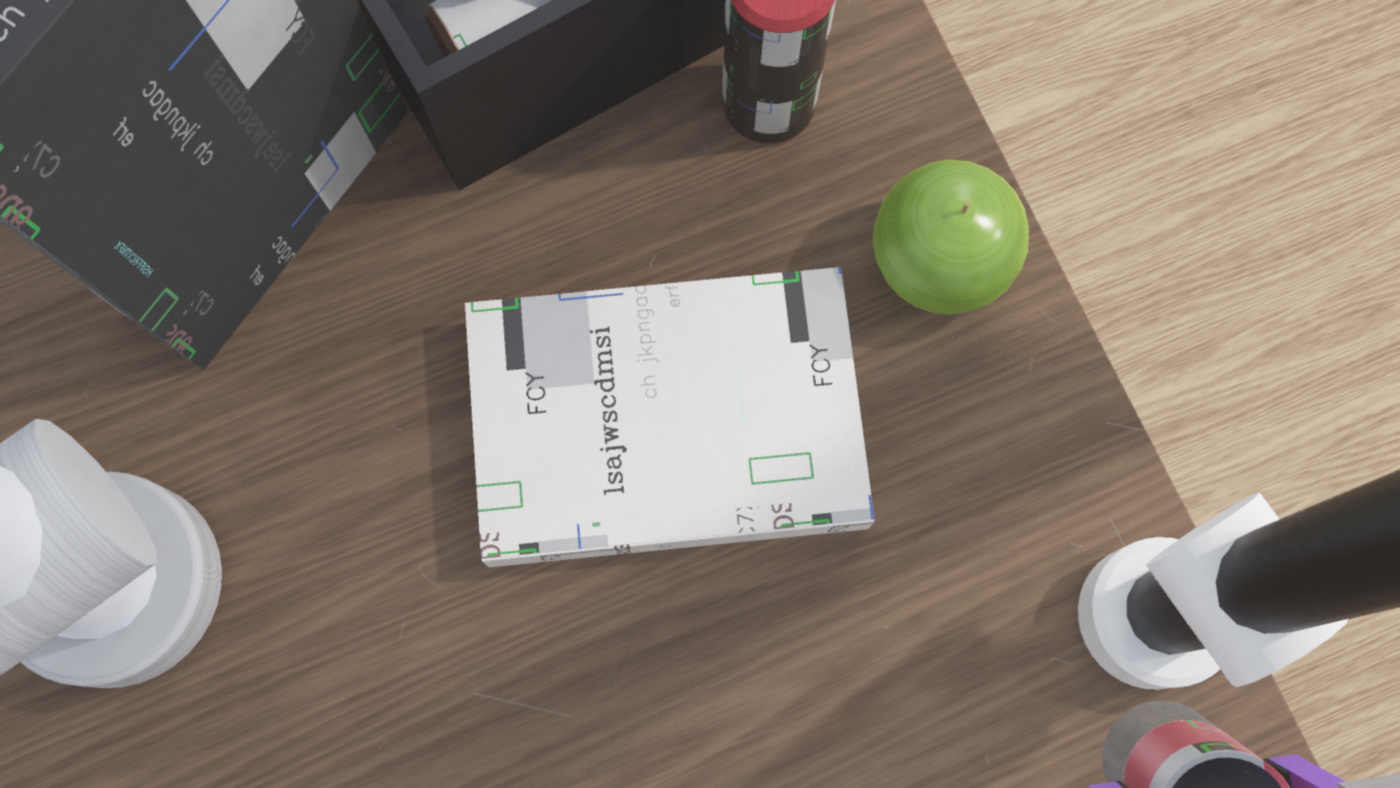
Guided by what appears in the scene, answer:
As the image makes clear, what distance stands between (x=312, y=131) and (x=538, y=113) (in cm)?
11.8

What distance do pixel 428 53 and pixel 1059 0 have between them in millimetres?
1274

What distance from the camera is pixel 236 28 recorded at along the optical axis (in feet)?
1.96

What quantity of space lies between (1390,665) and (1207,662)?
113.0 cm

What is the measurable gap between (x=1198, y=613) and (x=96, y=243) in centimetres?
49.0

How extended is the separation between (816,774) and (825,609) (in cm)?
8.2

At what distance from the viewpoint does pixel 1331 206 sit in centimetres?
178.3

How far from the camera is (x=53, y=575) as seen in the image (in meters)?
0.58

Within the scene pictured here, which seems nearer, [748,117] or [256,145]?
[256,145]

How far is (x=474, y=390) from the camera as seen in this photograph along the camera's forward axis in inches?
28.46

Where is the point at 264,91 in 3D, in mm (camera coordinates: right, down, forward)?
(-200, -139, 644)

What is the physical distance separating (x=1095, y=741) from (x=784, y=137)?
0.36 m

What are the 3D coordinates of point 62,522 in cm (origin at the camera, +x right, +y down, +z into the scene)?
(-26.2, 5.3, 57.5)

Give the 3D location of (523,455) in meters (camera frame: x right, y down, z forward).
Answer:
(-0.090, 0.031, 0.715)

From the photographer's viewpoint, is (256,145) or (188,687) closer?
(256,145)

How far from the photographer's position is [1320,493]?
1.69 meters

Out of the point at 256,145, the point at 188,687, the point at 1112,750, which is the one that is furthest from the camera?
the point at 188,687

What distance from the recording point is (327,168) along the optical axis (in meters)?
0.74

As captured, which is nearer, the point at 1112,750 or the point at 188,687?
the point at 1112,750

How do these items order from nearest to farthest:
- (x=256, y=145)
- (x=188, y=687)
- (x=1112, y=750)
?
(x=1112, y=750)
(x=256, y=145)
(x=188, y=687)

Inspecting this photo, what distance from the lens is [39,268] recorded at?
76.6 centimetres

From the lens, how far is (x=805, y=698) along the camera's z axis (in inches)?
28.00

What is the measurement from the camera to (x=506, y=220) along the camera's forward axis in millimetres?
774
